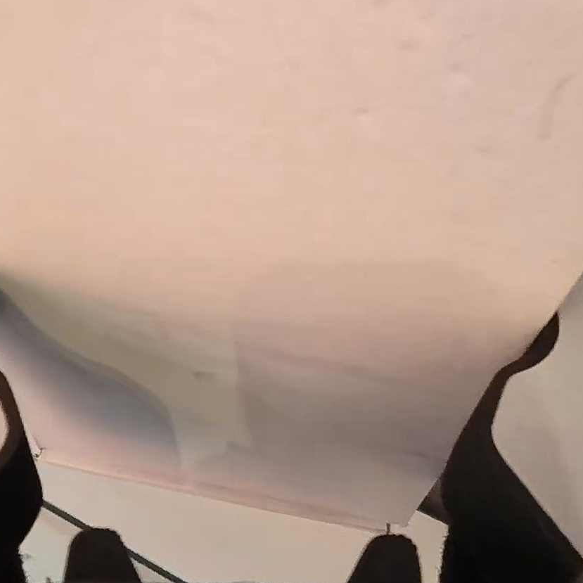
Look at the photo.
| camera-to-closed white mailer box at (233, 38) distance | 61 mm |
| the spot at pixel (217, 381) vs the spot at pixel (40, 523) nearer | the spot at pixel (217, 381) |
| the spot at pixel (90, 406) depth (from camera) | 130 mm |
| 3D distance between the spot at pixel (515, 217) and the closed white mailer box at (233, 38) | 43 mm |
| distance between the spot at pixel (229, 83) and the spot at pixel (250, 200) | 18 mm |
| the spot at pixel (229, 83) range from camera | 65 mm |
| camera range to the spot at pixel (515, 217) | 76 mm |
